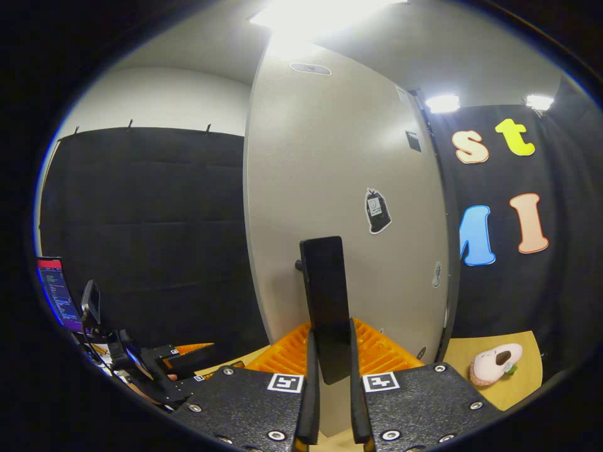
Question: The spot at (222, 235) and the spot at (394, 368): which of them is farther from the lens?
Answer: The spot at (222, 235)

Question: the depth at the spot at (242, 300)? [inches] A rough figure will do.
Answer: About 32 in

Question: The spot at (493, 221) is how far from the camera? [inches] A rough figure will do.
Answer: About 21 in

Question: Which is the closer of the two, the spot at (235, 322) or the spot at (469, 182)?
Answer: The spot at (469, 182)

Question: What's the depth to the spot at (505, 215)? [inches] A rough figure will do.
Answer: About 20 in

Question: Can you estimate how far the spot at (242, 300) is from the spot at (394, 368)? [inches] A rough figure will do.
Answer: About 34 in

